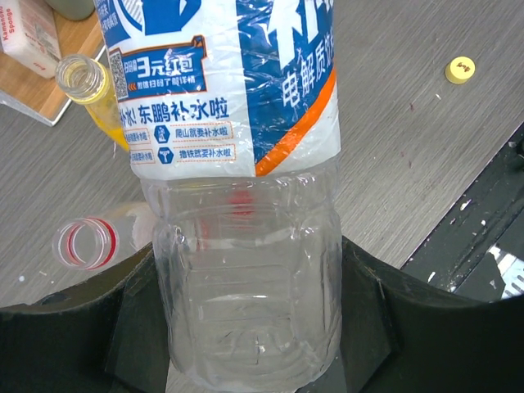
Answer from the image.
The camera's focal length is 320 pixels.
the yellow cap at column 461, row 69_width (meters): 0.036
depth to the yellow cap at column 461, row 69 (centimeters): 38.6
